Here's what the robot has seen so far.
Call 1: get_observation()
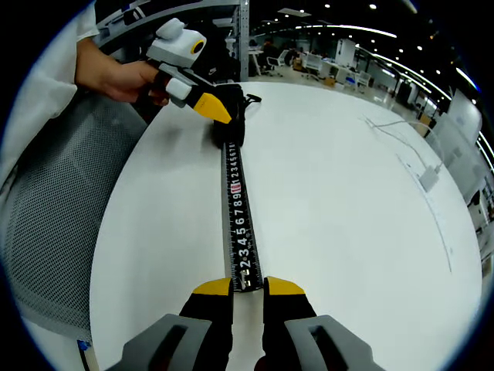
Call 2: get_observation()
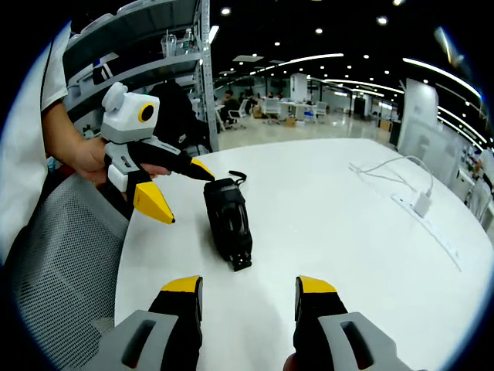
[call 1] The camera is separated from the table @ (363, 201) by 18 centimeters.
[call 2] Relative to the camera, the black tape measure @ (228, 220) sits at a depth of 18 centimeters.
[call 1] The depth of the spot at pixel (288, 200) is 18 centimeters.
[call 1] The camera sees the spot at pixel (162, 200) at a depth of 18 centimeters.
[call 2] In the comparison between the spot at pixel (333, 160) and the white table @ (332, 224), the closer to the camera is the white table @ (332, 224).
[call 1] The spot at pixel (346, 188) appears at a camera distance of 19 centimeters.
